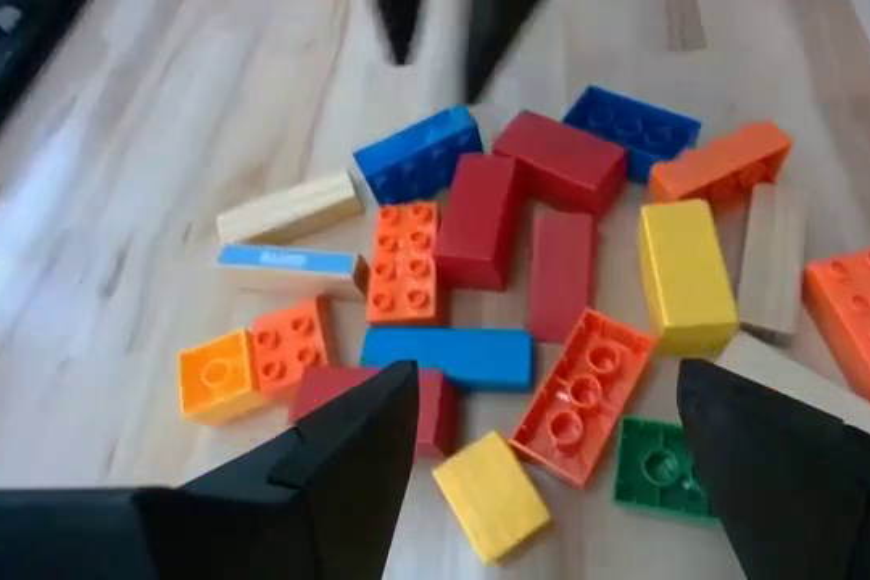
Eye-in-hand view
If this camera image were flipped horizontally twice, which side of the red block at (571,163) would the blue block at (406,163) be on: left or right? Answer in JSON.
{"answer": "left"}

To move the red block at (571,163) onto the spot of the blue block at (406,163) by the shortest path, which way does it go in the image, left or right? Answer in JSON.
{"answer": "left"}

